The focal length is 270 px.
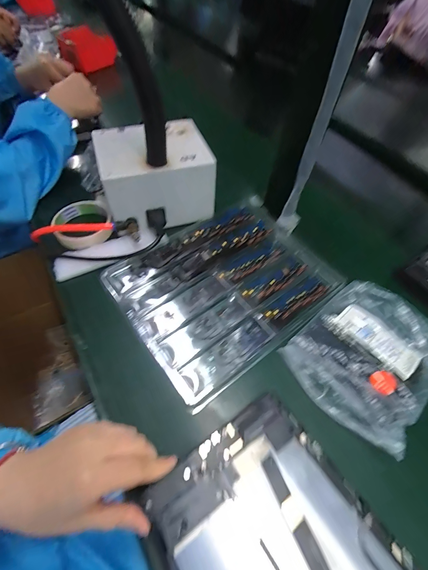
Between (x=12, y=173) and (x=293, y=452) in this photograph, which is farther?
(x=12, y=173)

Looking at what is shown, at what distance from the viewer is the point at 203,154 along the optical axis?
15.02 inches

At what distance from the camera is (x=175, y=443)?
270 millimetres

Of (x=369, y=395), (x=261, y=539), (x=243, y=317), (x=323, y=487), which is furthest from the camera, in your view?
(x=243, y=317)

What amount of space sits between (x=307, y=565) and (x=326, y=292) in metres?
0.286

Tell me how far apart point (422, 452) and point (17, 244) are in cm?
92.9

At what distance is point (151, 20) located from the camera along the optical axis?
6.864 feet

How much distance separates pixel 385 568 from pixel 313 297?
26.3cm

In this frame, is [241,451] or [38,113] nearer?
[241,451]

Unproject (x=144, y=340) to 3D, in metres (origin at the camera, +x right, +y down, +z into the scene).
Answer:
(-0.082, 0.066, 0.325)

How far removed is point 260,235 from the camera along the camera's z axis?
1.421 ft

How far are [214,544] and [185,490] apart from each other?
0.133 ft

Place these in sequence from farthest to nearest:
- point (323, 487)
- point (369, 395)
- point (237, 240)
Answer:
point (237, 240), point (369, 395), point (323, 487)

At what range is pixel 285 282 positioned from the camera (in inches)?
15.60

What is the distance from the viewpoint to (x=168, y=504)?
0.718ft

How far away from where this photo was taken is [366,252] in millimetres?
1081

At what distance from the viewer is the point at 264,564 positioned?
0.202 m

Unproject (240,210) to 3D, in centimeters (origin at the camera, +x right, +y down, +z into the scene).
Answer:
(4.4, -12.7, 46.4)

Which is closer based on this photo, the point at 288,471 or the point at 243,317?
the point at 288,471

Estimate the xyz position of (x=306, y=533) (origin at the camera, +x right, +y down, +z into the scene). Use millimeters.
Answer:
(72, 194, 214)

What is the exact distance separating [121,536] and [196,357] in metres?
0.234

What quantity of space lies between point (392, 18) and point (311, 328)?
4.972ft

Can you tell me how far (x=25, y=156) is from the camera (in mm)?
450
